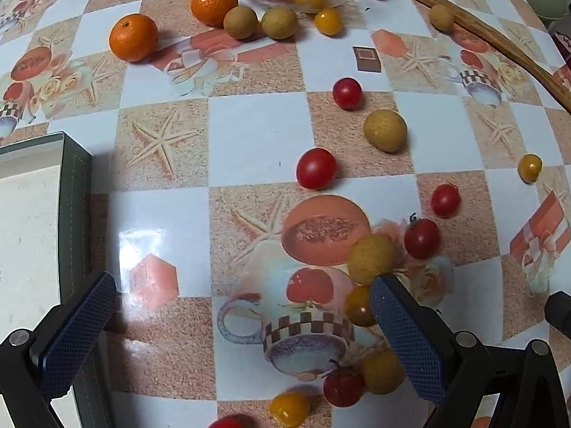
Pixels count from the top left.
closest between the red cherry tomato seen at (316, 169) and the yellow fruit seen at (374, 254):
the yellow fruit
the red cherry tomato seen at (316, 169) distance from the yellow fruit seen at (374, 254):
5.5 cm
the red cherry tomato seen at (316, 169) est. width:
2.2 cm
